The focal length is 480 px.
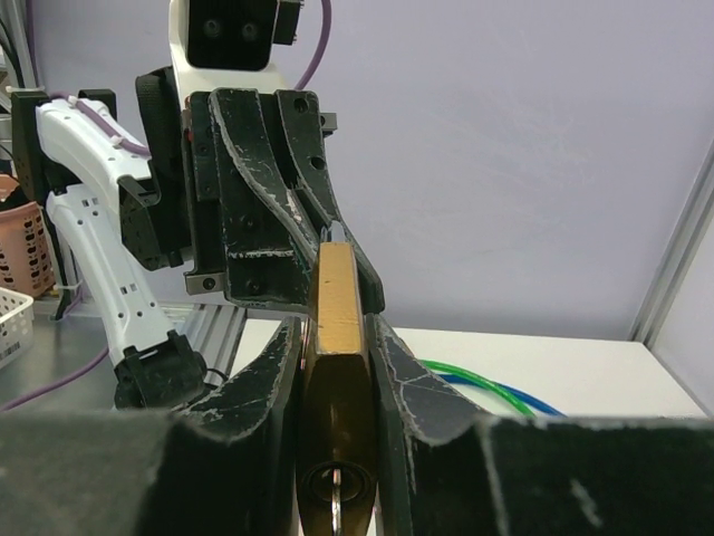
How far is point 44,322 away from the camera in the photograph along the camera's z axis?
2.489 feet

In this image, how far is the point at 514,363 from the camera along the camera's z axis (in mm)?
776

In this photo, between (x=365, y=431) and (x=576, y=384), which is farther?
(x=576, y=384)

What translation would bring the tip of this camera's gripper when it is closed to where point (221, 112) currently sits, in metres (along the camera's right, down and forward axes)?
(-0.054, -0.086, 0.061)

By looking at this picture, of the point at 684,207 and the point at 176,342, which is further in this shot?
the point at 684,207

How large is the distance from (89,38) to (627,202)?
0.844 metres

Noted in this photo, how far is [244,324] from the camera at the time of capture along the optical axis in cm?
81.5

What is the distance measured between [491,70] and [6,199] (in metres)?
0.848

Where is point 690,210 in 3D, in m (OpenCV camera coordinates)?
(0.531, -0.091, 0.778)

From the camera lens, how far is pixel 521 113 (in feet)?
2.330

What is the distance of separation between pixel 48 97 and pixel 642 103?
75.8 cm

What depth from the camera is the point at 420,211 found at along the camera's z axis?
0.779m

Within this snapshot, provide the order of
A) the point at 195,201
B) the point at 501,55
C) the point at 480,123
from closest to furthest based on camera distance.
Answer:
the point at 195,201 → the point at 501,55 → the point at 480,123

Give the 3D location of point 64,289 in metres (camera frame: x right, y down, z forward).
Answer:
(-0.495, 0.037, 0.797)

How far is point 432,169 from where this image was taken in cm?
74.6

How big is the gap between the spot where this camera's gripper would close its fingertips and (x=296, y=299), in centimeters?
6.0

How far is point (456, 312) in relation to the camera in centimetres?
86.9

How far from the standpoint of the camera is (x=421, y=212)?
2.555ft

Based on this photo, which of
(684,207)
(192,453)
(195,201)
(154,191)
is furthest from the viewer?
(684,207)

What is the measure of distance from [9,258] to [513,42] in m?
0.822

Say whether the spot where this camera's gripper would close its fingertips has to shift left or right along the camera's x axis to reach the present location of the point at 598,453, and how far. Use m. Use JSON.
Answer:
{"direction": "right", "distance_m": 0.022}

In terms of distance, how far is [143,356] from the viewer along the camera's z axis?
0.484 meters

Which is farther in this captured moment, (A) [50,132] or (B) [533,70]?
(B) [533,70]

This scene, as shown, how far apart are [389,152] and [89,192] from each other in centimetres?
41.6

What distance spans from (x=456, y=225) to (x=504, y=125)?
16.8 cm

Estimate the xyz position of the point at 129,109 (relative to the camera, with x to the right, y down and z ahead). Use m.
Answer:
(-0.337, -0.234, 0.703)

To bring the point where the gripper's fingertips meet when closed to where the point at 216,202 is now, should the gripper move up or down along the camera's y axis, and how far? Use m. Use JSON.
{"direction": "up", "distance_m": 0.048}
